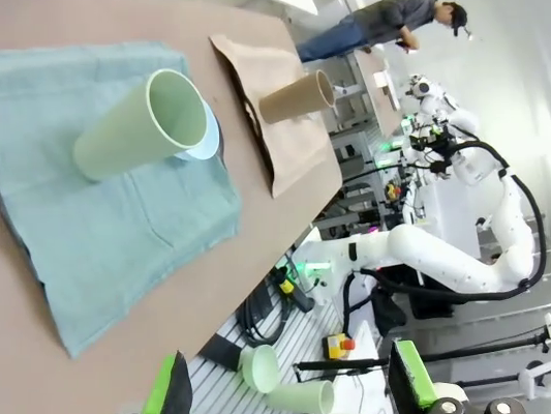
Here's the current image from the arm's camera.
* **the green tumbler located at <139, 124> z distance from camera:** 34 centimetres
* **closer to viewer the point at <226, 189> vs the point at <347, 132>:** The point at <226, 189>
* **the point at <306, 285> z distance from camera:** 115 centimetres
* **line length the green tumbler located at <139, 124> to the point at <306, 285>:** 90 centimetres
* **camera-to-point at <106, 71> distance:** 47 centimetres
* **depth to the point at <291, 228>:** 87 centimetres
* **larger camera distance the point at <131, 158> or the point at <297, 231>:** The point at <297, 231>
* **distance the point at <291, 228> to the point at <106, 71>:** 54 centimetres
